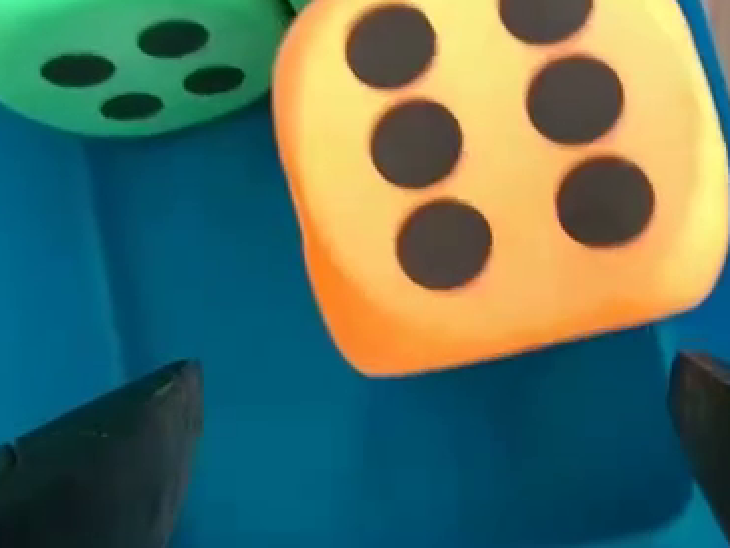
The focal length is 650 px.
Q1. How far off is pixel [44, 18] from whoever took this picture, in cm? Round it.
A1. 14 centimeters

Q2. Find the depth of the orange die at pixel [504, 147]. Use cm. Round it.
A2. 11 centimeters

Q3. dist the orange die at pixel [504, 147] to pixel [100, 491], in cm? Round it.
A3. 8 centimeters

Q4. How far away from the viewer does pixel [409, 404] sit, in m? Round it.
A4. 0.20 meters

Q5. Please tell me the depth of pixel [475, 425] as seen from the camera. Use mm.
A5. 191 millimeters

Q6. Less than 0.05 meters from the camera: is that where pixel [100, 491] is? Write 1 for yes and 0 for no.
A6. 0

